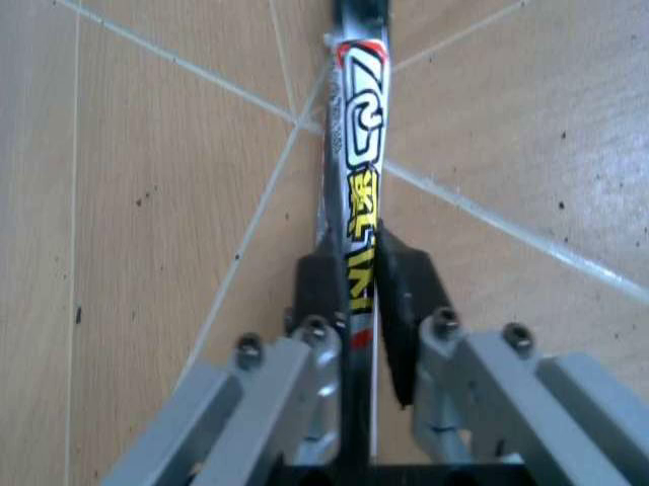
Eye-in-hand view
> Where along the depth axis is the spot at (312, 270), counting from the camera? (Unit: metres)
0.109
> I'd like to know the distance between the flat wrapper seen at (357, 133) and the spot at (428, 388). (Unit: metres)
0.080
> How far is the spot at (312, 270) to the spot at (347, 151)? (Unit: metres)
0.045
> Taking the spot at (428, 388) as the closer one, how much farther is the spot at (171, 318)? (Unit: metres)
0.085
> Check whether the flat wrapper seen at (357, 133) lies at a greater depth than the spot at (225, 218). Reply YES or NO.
NO
